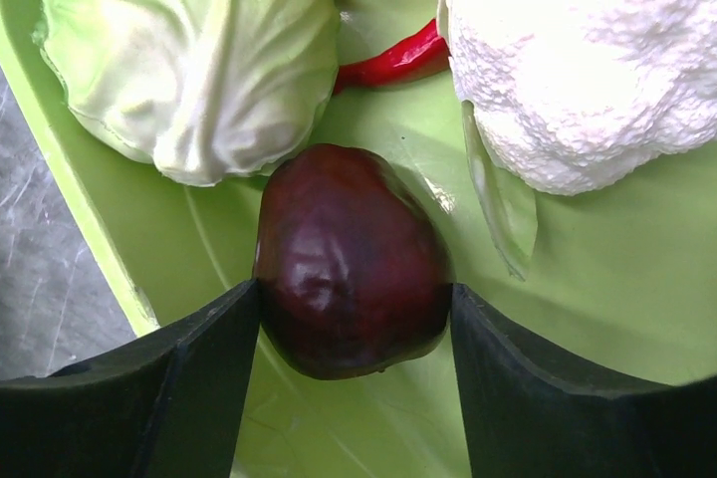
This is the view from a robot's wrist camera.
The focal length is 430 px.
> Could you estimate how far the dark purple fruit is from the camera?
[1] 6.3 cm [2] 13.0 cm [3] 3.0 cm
2
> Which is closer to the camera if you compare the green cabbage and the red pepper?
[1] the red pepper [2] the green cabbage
2
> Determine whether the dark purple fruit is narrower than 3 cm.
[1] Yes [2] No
2
